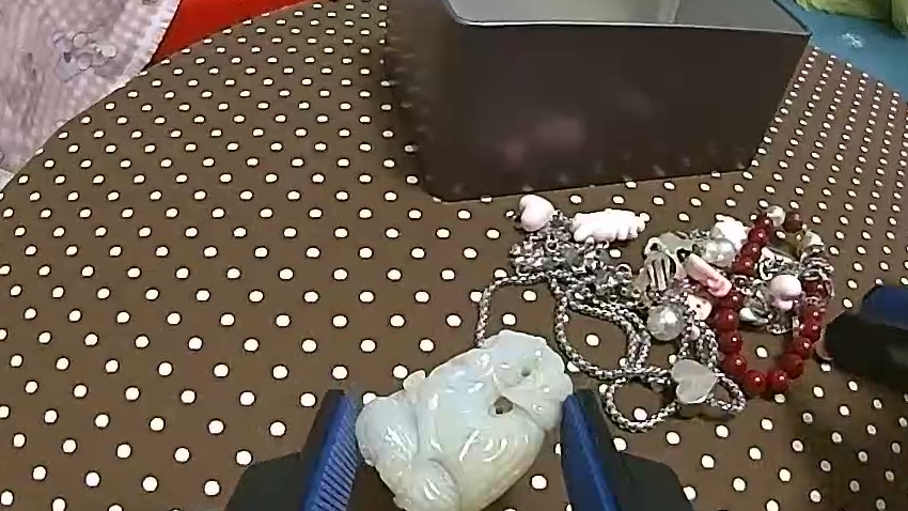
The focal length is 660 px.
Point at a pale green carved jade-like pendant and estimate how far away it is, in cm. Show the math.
Pixel: (463, 442)
Endpoints: (380, 479), (567, 376)
Size in pixels = sqrt((567 - 380)^2 + (479 - 376)^2) = 213 px
True size ≈ 4.1 cm
Depth = focal length * true size / size in pixels = 660 * 4.1 / 213 = 12.7 cm
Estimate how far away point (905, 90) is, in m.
0.98
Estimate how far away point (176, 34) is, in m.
1.04
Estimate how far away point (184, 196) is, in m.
0.21
